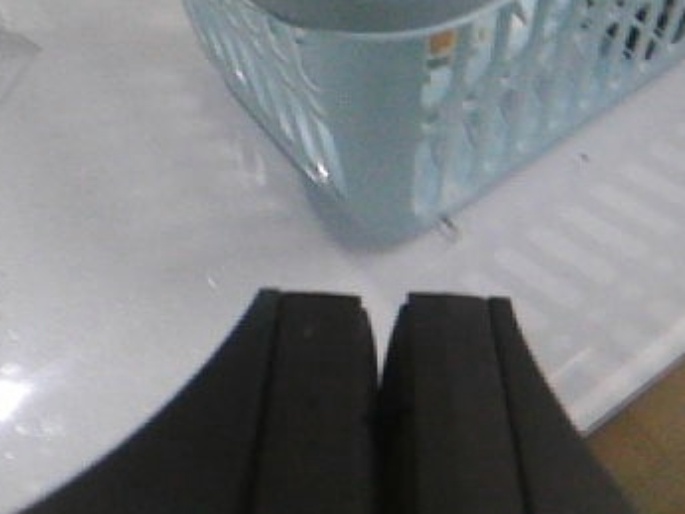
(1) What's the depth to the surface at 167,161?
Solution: 45.9 cm.
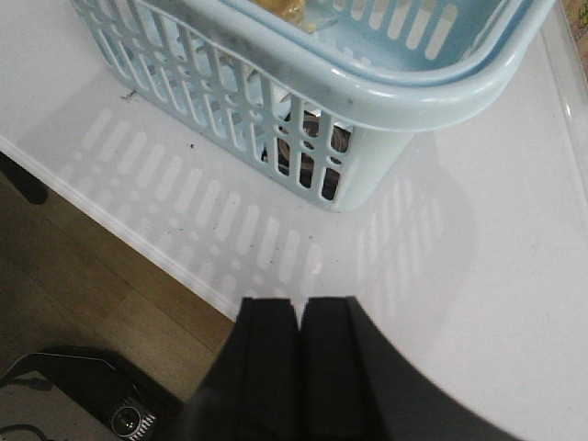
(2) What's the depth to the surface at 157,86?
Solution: 36.2 cm.
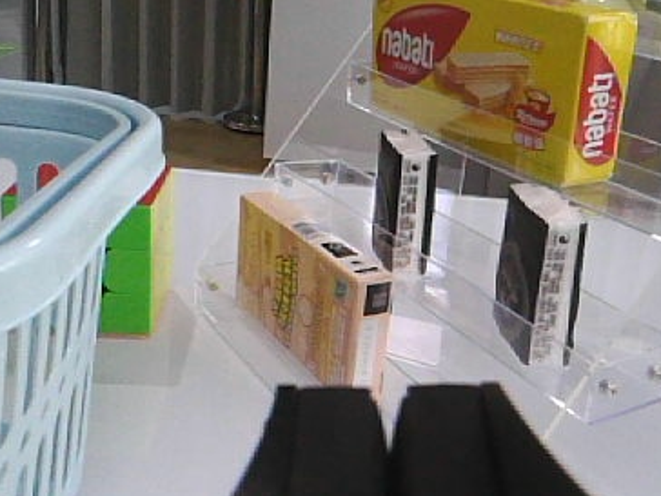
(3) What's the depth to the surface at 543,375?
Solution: 41.6 cm.
